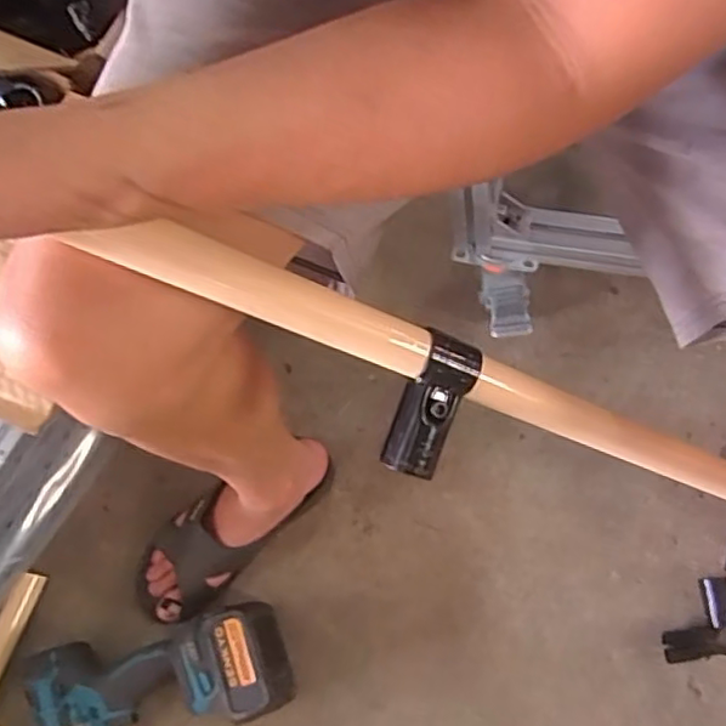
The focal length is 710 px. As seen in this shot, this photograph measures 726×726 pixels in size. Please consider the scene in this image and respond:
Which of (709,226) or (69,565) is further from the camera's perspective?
(69,565)

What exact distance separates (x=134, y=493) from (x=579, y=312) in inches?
22.03

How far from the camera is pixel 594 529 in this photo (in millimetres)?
747

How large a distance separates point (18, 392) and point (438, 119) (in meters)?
0.452

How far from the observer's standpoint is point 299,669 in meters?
0.763

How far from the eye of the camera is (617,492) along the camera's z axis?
754 mm

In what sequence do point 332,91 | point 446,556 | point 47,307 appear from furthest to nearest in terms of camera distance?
1. point 446,556
2. point 47,307
3. point 332,91

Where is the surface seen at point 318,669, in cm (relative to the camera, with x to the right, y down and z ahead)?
(-4.2, 33.7, 76.0)

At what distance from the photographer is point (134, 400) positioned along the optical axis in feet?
1.305

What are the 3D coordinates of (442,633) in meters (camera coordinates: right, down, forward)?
(0.091, 0.296, 0.743)

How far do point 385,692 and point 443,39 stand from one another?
25.85 inches

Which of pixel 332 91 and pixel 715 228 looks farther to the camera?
pixel 715 228

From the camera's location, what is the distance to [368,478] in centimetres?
81.5

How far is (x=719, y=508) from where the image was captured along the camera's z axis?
72.0 cm

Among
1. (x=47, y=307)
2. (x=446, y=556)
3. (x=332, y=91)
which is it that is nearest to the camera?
(x=332, y=91)

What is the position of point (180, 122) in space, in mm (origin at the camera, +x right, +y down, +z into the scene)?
(-61, -83, 277)

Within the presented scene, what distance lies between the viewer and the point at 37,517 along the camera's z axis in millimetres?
779

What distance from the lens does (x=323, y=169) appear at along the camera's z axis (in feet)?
0.940

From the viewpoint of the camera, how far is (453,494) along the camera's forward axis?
79.5 cm

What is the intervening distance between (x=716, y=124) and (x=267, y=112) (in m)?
0.240

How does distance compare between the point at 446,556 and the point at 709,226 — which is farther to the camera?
the point at 446,556

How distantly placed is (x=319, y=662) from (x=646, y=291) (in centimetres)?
56.6

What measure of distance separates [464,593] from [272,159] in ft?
1.950
